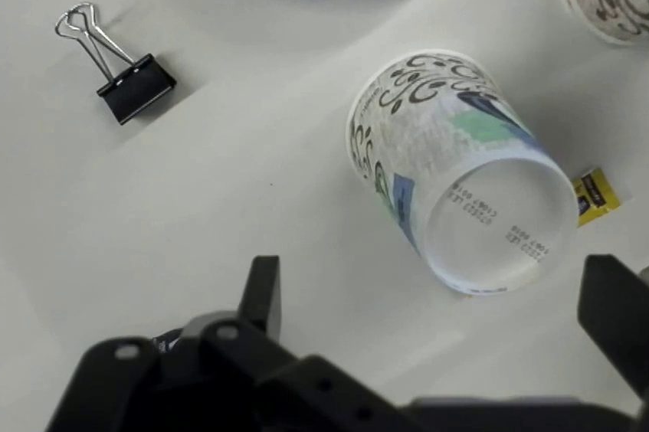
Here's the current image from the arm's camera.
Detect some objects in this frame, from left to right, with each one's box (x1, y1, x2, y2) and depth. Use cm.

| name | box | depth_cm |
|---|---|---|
| black binder clip | [55, 2, 177, 125] | 27.4 |
| patterned paper cup | [346, 50, 579, 295] | 20.8 |
| yellow packet | [573, 169, 622, 226] | 33.5 |

